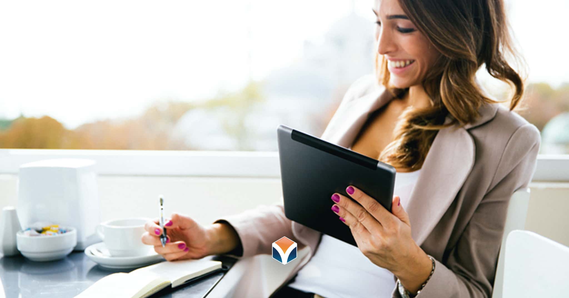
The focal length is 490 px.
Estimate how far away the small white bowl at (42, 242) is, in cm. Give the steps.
Edge pixels: (16, 245), (76, 242)
Real span ≈ 13.4 cm
Span in pixels = √((76 - 16)² + (245 - 242)²) = 60 px
Distance = focal length · real span / span in pixels = 490 · 13.4 / 60 = 109.4 cm
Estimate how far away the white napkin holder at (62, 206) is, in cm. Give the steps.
Edge pixels: (76, 158), (76, 250)
Real span ≈ 21.8 cm
Span in pixels = 250 - 158 = 92 px
Distance = focal length · real span / span in pixels = 490 · 21.8 / 92 = 116.1 cm
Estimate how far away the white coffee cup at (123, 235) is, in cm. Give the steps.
Edge pixels: (98, 227), (155, 254)
Real span ≈ 13.8 cm
Span in pixels = √((155 - 98)² + (254 - 227)²) = 63 px
Distance = focal length · real span / span in pixels = 490 · 13.8 / 63 = 107.3 cm
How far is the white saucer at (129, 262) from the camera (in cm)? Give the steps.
Edge pixels: (84, 253), (163, 259)
Real span ≈ 17.3 cm
Span in pixels = √((163 - 84)² + (259 - 253)²) = 79 px
Distance = focal length · real span / span in pixels = 490 · 17.3 / 79 = 107.3 cm
